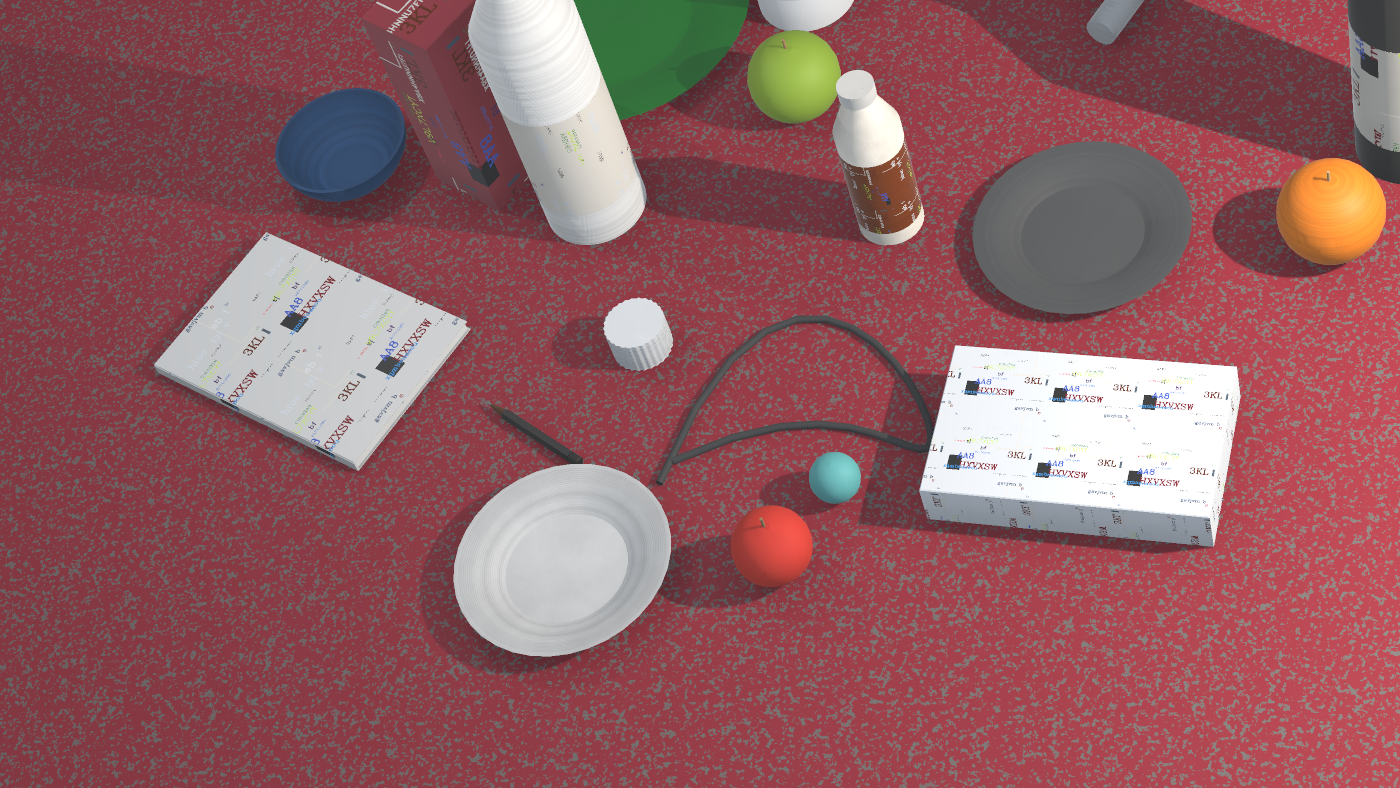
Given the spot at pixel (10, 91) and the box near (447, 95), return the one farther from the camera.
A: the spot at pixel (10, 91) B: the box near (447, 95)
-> A
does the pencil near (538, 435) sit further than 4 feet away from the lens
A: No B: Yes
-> B
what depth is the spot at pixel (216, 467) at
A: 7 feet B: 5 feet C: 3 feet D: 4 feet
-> A
